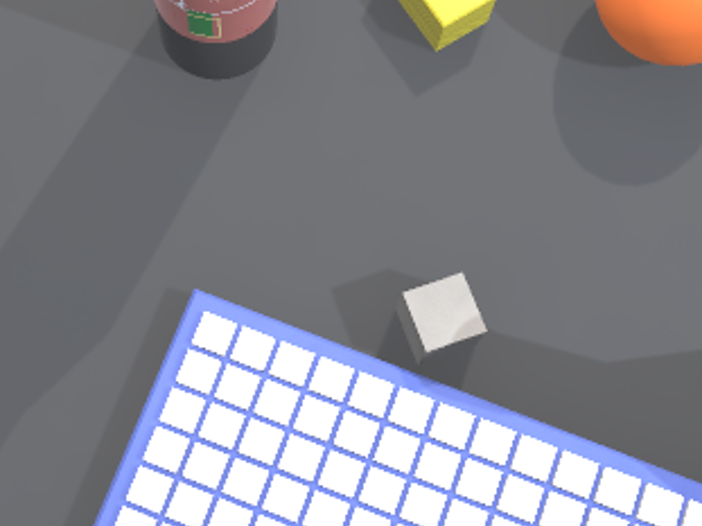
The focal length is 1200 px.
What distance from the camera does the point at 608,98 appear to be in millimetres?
610

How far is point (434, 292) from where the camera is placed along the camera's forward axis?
1.786ft

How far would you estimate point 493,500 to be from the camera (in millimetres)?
535

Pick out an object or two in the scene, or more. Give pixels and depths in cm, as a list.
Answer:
- cube (441, 319): 54.1 cm

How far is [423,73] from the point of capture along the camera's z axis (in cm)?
60.7

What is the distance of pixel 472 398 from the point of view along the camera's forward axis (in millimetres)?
548

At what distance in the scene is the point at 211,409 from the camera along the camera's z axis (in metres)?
0.533

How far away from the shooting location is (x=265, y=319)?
1.804ft
